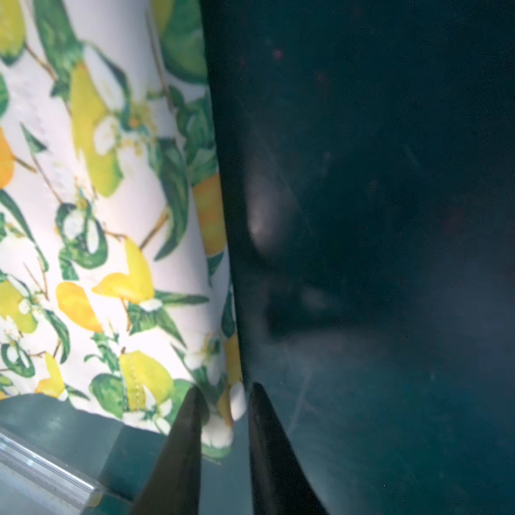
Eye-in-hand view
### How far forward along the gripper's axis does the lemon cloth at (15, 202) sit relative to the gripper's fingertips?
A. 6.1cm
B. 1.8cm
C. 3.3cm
B

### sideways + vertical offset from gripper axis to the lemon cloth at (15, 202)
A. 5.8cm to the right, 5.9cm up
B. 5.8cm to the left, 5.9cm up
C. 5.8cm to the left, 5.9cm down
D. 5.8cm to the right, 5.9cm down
B

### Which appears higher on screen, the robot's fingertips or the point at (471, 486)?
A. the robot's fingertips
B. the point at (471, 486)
A

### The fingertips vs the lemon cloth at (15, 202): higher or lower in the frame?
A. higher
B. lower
B

